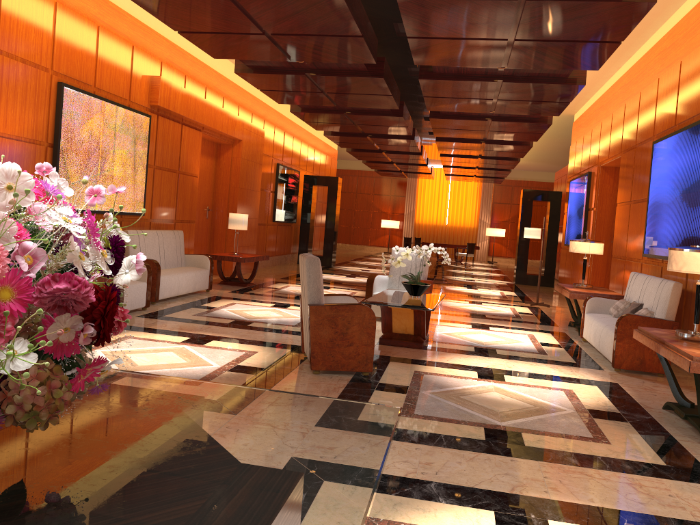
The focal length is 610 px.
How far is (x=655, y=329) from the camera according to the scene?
4.89 meters

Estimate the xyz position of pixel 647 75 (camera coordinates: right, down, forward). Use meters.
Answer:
(4.12, -2.25, 8.39)

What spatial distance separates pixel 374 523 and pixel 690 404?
3.06m

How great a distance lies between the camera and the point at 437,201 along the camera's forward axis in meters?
27.6

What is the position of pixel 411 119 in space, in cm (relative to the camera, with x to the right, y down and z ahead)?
(129, -249, 1277)

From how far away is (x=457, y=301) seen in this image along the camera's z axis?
11003 mm

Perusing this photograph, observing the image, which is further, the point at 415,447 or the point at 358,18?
the point at 358,18

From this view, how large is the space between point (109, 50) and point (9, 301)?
758 cm

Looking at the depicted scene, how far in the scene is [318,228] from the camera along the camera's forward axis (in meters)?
19.8

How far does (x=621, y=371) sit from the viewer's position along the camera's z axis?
238 inches

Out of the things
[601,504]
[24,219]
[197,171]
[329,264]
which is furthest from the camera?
[329,264]

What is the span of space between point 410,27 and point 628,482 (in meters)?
4.56

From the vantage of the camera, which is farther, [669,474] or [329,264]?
[329,264]

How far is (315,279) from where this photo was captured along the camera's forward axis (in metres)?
5.00

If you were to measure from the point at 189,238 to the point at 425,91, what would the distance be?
4.68m

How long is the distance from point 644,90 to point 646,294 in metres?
3.33

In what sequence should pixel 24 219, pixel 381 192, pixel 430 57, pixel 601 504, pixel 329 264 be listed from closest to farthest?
pixel 24 219 → pixel 601 504 → pixel 430 57 → pixel 329 264 → pixel 381 192

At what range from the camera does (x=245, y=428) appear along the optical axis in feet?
4.87

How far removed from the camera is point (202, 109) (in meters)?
10.2

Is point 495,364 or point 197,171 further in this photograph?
point 197,171

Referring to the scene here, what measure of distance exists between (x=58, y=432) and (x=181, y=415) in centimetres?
29

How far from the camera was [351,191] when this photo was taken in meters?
28.4

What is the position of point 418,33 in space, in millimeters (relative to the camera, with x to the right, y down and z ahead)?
(712, -2126, 6280)
